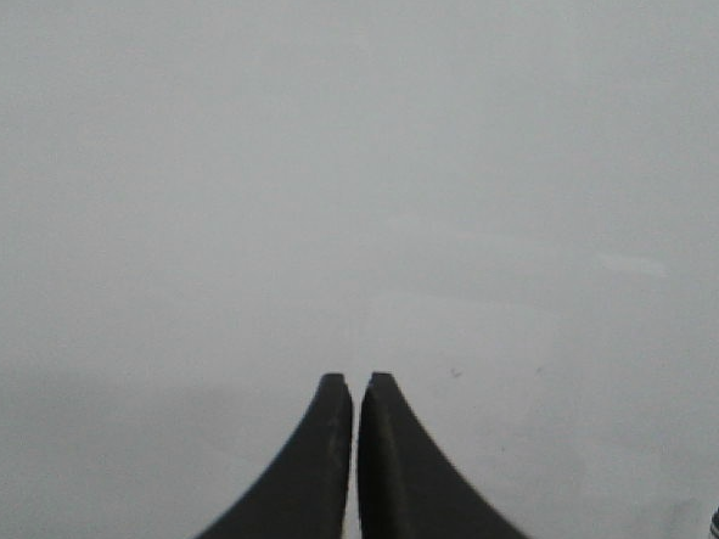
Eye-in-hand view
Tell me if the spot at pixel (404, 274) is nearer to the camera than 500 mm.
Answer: Yes.
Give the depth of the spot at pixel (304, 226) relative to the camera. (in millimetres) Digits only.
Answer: 218
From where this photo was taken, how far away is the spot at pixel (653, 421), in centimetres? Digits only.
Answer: 23.3
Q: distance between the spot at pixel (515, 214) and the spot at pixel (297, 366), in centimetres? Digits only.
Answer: 9.8
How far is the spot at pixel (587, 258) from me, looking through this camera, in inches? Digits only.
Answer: 8.8
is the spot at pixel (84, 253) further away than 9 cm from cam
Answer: Yes.
